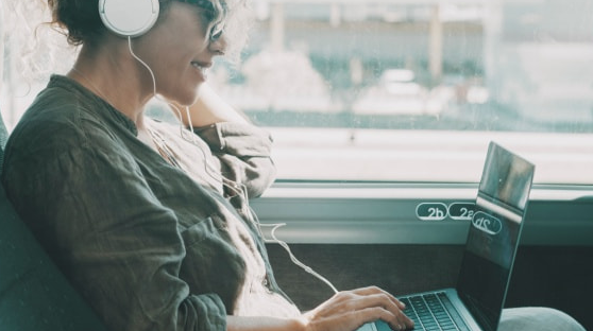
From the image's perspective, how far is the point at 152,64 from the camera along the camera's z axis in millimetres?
1234

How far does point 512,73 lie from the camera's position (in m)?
1.88

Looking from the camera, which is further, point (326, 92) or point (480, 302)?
point (326, 92)

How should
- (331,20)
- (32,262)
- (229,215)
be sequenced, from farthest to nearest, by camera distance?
(331,20), (229,215), (32,262)

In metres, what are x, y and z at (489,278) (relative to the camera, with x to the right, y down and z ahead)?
(0.33, 0.19, 1.40)

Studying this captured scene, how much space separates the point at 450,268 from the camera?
6.02 ft

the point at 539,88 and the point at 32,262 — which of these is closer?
the point at 32,262

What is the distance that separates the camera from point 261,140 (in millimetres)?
1631

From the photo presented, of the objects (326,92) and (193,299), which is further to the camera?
(326,92)

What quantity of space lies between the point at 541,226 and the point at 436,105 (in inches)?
14.2

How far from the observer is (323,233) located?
5.85 feet

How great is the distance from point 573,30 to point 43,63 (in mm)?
1208

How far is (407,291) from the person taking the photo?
183cm

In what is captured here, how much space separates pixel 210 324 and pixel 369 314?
0.89ft

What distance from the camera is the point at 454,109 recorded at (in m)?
1.89

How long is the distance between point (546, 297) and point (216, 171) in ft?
2.82

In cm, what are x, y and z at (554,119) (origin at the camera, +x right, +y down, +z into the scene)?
(61, -11, 192)

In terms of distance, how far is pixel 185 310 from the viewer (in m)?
1.02

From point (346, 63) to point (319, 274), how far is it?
1.61ft

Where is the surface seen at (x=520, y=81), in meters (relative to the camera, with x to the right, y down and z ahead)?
(0.52, -0.20, 1.89)

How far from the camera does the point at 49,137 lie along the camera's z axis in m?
1.02

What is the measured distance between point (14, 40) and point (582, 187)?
1.33 metres

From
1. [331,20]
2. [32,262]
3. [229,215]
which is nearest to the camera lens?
[32,262]
